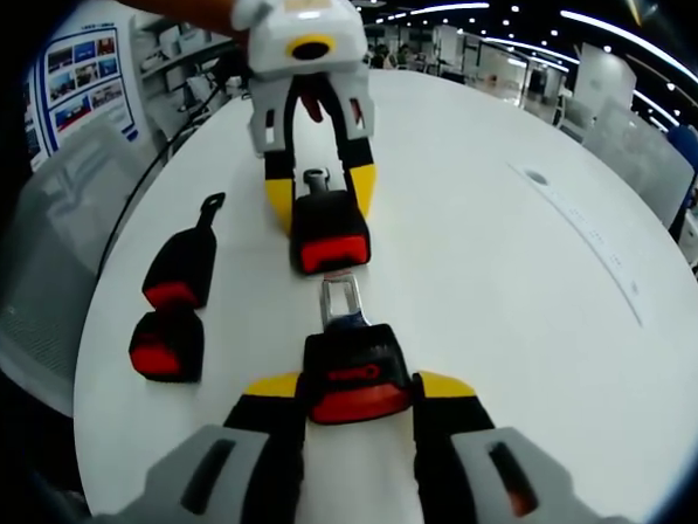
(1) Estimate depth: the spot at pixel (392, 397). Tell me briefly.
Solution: Close to 9.6 centimetres.
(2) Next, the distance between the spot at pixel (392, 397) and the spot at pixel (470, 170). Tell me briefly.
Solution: Looks like 28.5 centimetres.
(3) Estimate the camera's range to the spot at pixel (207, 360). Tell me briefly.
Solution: Roughly 13.1 centimetres.
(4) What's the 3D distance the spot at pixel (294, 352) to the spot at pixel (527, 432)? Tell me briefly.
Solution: 15.3 centimetres or so.
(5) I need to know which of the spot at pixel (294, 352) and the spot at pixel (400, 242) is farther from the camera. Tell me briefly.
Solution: The spot at pixel (400, 242) is further away.
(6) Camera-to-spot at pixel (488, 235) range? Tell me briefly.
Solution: Approximately 19.4 centimetres.
